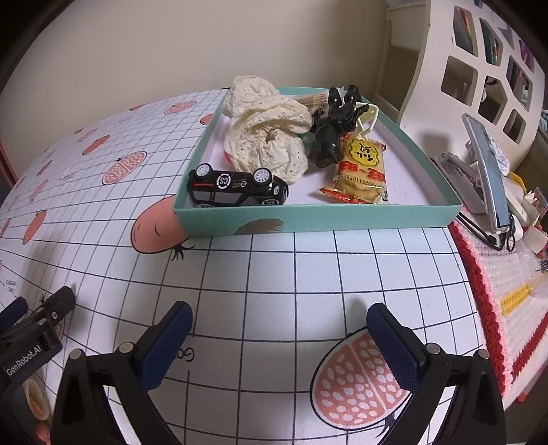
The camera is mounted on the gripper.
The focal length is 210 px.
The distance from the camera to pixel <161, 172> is 7.7 inches.
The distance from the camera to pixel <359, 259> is 5.4 inches.
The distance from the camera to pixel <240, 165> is 6.2 inches.
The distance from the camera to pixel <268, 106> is 5.5 inches.
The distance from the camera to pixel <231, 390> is 3.5 inches.
